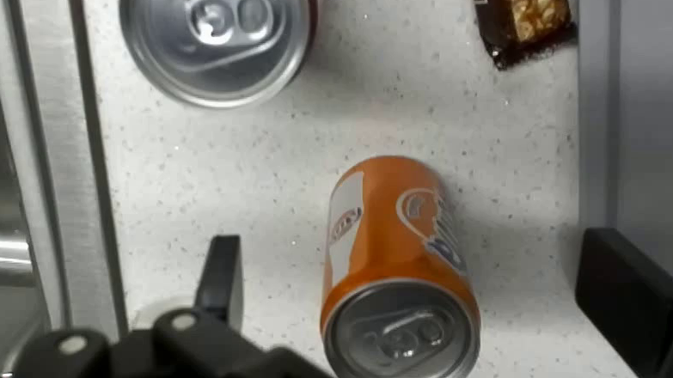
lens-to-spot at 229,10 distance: 17.2 cm.
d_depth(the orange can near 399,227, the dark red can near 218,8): 6.4 cm.
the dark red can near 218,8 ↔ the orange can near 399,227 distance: 10.6 cm.
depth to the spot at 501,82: 28.5 cm.
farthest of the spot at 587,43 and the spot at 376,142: The spot at 376,142.
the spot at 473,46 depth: 27.8 cm.
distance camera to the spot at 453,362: 22.2 cm.
